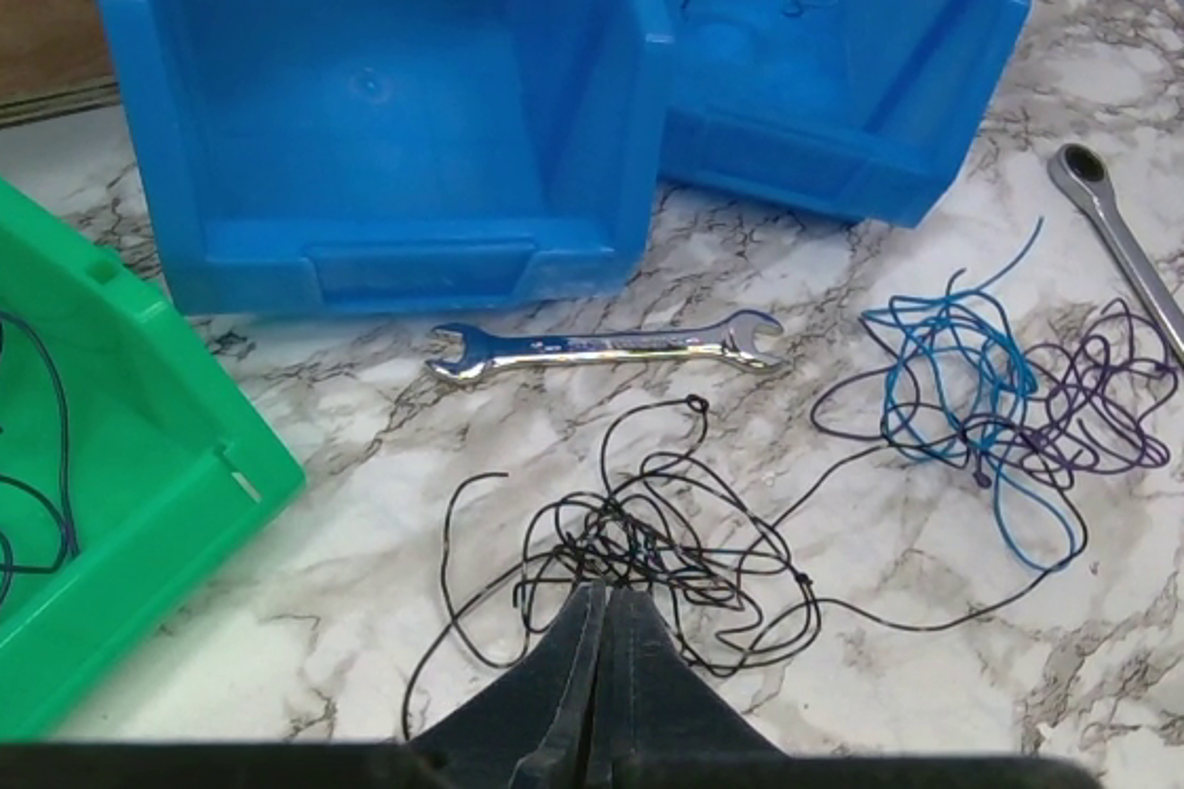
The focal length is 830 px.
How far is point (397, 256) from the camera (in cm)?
26.2
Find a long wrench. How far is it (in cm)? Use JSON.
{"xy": [1174, 321], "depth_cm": 43.5}
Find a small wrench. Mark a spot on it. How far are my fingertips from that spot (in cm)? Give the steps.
Where the fingertips would meet: pixel (613, 612), depth: about 14.9 cm
Small wrench: pixel (600, 347), depth: about 32.8 cm
Ahead = object depth - fingertip depth = 32.8 - 14.9 = 17.9 cm
Right of the fingertips: about -1.3 cm
Down from the fingertips: about -8.3 cm
Distance = sqrt(ahead^2 + right^2 + down^2) = sqrt(17.9^2 + (-1.3)^2 + (-8.3)^2) = 19.8 cm
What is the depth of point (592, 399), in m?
0.322
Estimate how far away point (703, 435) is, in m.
0.330
